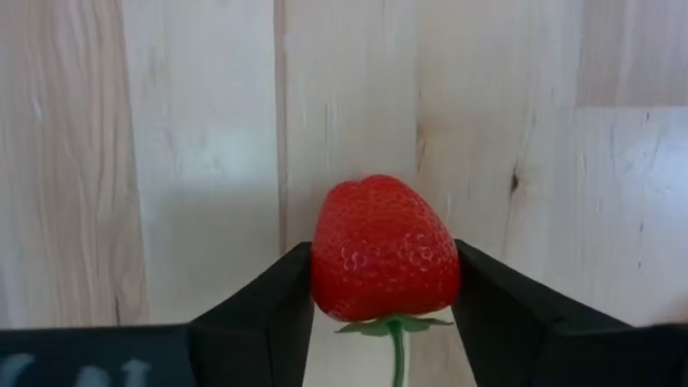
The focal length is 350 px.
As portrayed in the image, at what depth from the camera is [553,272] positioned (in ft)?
0.391

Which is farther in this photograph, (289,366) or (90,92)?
(90,92)

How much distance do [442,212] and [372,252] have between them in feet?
0.124

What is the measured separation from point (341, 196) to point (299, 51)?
0.046 metres

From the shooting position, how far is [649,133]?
0.114 metres

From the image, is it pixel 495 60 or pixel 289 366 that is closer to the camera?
pixel 289 366

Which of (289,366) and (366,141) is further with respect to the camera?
(366,141)

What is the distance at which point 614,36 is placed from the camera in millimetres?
109

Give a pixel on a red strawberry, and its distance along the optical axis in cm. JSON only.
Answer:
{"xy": [384, 249], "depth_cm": 8.7}

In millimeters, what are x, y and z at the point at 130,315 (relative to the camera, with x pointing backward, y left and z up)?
(-114, 72, -39)

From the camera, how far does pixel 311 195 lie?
4.37 inches

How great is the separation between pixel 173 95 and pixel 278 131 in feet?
0.109

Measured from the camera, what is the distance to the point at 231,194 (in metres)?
0.110

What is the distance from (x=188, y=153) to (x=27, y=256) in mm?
62

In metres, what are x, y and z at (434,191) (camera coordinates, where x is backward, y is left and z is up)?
(-0.113, -0.028, 0.002)

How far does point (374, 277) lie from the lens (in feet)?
0.281

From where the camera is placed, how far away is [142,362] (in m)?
0.036

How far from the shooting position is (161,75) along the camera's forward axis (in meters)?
0.104
